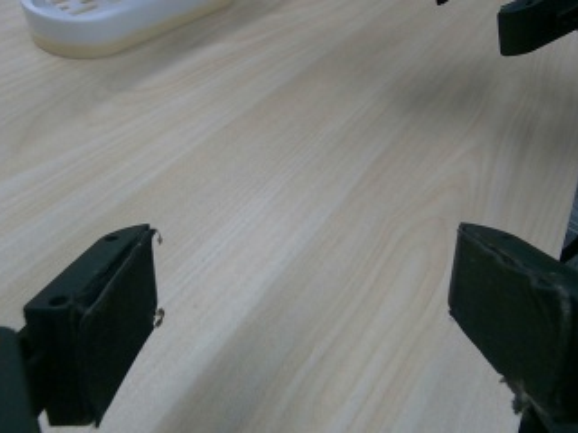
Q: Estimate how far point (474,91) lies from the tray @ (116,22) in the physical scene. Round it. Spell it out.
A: Twenty-six centimetres.
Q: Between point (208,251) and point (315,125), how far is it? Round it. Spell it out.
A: Eleven centimetres.
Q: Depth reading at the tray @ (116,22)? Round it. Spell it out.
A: Twenty-four centimetres.
